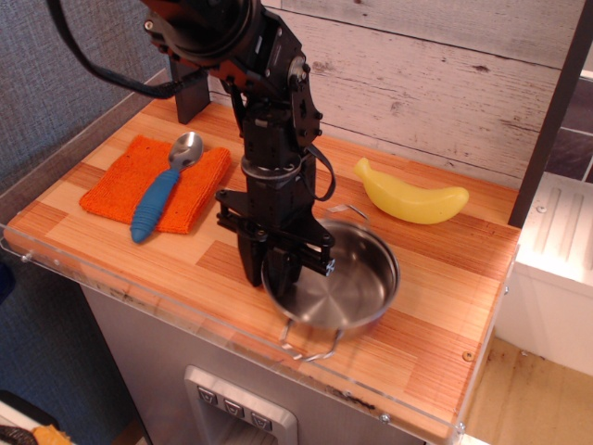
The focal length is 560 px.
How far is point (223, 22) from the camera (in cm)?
24.6
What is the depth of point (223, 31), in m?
0.248
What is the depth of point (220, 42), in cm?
25.0
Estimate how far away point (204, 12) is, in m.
0.230
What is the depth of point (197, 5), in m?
0.225
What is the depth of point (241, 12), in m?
0.246
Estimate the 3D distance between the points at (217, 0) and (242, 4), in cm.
1.4
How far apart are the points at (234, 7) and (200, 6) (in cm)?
2.4
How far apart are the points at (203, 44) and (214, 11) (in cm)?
1.8
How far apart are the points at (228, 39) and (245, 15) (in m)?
0.013
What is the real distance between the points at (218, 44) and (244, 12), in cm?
1.8
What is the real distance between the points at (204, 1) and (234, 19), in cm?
2.1
